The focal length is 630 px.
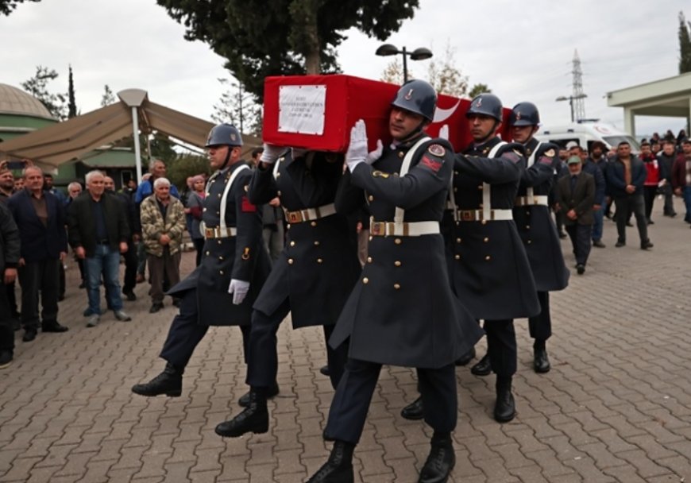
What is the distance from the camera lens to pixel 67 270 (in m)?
13.9

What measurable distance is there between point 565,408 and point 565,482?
1.11 metres

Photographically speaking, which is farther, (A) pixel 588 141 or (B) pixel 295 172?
(A) pixel 588 141

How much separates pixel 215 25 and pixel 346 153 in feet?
55.4

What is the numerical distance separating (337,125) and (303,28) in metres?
13.9

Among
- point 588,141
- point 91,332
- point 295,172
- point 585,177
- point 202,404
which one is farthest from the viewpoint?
point 588,141

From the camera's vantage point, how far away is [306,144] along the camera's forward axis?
3.47 meters

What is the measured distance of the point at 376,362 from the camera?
3.19m

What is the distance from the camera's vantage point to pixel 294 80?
143 inches

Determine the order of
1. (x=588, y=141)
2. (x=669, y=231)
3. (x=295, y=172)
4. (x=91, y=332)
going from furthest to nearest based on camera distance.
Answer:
(x=588, y=141) → (x=669, y=231) → (x=91, y=332) → (x=295, y=172)

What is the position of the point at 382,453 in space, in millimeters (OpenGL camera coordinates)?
(224, -1285, -3797)

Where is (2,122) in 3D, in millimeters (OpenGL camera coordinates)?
(-13197, 4572, -24078)

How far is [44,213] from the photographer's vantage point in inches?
317

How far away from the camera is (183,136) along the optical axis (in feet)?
49.5

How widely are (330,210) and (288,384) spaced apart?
6.43 ft

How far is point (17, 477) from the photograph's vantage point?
12.2 feet

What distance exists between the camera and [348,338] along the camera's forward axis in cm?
346

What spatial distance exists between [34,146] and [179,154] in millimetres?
27395

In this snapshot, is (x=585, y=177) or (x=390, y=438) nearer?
(x=390, y=438)

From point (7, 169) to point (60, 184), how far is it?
18.9m

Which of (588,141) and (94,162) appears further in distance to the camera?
(94,162)

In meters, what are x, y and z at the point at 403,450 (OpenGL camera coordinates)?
(0.36, -1.28, -3.82)

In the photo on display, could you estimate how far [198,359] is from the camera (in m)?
6.25
